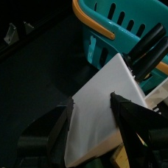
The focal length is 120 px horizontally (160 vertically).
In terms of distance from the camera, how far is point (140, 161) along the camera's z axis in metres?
0.097

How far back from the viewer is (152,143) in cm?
6.8

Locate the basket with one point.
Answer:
(132, 20)

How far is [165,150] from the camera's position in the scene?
2.68 inches

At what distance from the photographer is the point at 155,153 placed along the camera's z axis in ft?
0.222

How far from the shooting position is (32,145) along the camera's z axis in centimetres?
7.2

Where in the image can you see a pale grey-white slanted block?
(103, 109)

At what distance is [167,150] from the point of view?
68 mm

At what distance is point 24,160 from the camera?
7.1 centimetres

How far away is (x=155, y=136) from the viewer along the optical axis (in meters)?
0.069
